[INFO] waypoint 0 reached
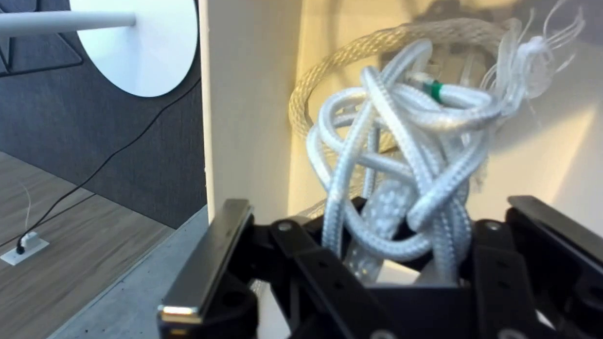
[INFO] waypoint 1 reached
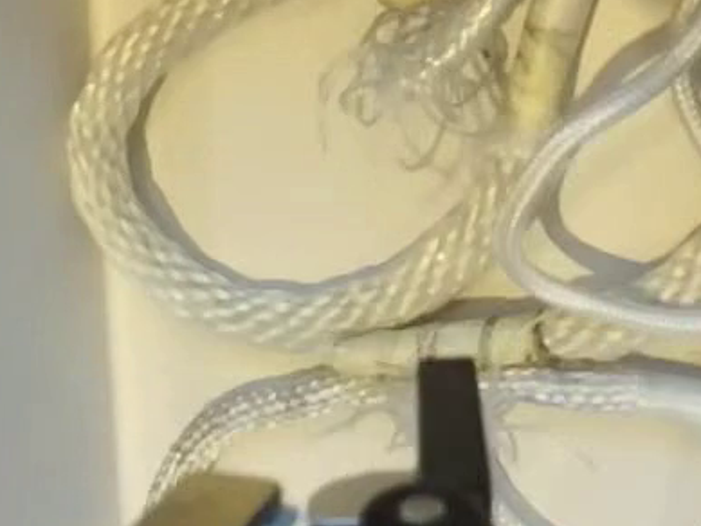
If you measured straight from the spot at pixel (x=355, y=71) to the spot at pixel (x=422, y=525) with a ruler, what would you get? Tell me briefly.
I'd say 0.24 meters.

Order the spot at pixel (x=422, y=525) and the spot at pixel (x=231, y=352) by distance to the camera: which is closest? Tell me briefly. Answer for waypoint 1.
The spot at pixel (x=422, y=525), by the look of it.

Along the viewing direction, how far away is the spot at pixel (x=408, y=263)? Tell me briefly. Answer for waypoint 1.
Estimated at 0.37 meters.

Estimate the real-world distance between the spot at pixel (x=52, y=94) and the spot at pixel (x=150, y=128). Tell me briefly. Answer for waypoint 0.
Approximately 0.58 meters.

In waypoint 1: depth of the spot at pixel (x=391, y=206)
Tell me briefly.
I'd say 0.37 meters.

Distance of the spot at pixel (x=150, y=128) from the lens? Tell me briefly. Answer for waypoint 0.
Approximately 1.50 meters.

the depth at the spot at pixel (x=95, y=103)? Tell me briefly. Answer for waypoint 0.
It's 1.57 meters away.

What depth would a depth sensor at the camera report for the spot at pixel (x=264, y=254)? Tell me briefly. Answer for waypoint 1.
It's 0.40 meters away.

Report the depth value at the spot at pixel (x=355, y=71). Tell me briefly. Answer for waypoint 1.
0.36 meters from the camera.

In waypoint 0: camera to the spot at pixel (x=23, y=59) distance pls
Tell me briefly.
1.65 meters, roughly.

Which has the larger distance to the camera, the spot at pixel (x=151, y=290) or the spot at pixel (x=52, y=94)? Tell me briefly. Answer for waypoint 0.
The spot at pixel (x=52, y=94) is more distant.

